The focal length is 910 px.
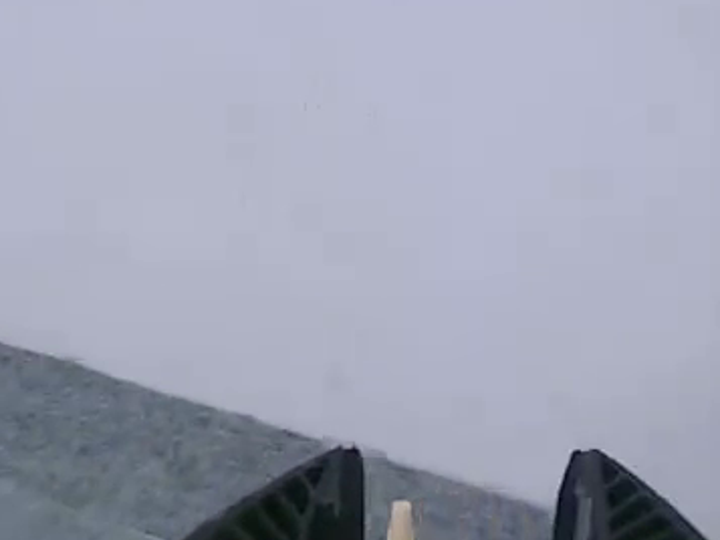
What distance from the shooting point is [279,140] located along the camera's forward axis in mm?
391

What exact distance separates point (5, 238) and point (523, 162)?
0.271 m

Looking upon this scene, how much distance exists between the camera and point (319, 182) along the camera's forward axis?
0.396 m

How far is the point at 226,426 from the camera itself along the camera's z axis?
0.471 m

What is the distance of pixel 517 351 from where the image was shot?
0.411 m

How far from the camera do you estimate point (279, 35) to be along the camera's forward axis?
1.199 ft

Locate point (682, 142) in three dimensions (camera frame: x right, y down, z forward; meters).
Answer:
(0.120, -0.048, 0.332)

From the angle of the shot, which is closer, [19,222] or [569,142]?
[569,142]

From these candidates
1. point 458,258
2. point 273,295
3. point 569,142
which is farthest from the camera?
point 273,295

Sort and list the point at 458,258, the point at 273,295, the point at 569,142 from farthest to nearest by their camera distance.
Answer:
the point at 273,295 → the point at 458,258 → the point at 569,142

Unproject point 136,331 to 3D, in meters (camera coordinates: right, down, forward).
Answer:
(-0.115, 0.032, 0.481)

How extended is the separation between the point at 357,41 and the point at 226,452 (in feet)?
0.708

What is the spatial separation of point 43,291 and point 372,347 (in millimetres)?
176

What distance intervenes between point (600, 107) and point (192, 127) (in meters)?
0.175

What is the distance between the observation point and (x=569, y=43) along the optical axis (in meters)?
0.327

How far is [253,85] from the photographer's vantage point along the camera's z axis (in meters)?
0.382

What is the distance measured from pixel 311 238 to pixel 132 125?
9.2 cm

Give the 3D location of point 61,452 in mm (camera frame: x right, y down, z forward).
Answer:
(-142, 88, 450)

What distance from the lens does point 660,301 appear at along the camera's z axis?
0.371 metres

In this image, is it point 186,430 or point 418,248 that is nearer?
point 418,248

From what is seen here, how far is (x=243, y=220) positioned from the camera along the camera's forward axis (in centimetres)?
42.1

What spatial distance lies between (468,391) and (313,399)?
0.084 metres
